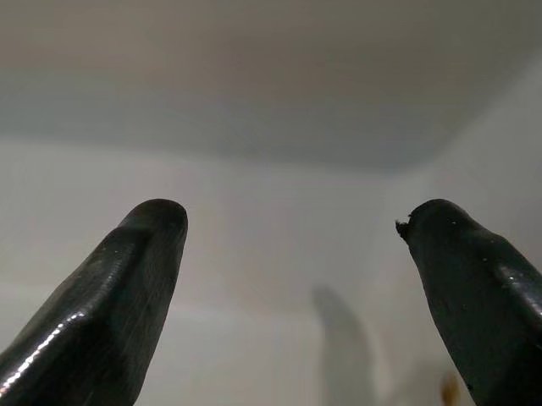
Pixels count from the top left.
i need the depth for the spot at (x=325, y=381)
Measure in cm.
15.5
Depth reading at the spot at (x=407, y=223) in cm?
9.7
What distance separates the spot at (x=499, y=296) from the camera in cm?
6.2
